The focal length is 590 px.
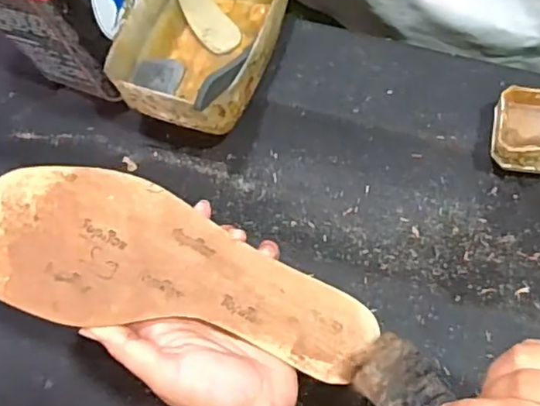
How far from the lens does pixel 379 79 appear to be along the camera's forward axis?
22.14 inches

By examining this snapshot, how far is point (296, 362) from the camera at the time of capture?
0.350 meters

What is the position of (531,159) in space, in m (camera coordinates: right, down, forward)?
(0.221, -0.036, 0.473)

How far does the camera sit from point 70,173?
35.1cm

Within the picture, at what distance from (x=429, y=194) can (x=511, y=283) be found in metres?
0.108

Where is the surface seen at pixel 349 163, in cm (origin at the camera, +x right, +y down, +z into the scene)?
(7.7, -3.8, 56.1)

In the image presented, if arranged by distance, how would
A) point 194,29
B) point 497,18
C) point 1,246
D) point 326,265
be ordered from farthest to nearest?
point 497,18
point 194,29
point 326,265
point 1,246

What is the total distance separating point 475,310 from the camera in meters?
0.461

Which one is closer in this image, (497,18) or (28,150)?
(28,150)

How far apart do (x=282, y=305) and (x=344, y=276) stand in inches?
5.93

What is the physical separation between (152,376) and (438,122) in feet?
1.133

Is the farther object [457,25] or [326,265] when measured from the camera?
[457,25]

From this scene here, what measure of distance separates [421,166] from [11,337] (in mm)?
387

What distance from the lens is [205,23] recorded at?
23.75 inches

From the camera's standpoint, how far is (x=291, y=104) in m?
0.570

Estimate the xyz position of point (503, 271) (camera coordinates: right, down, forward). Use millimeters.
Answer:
(202, 59, 492)

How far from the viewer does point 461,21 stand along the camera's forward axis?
0.723 meters

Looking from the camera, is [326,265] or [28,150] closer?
[326,265]

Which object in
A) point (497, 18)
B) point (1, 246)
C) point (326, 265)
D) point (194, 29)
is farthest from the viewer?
point (497, 18)

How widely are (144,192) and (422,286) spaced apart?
250 mm

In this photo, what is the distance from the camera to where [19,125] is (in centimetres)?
64.0

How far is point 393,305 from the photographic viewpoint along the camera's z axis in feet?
1.559

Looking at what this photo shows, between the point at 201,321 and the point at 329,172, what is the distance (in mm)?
261
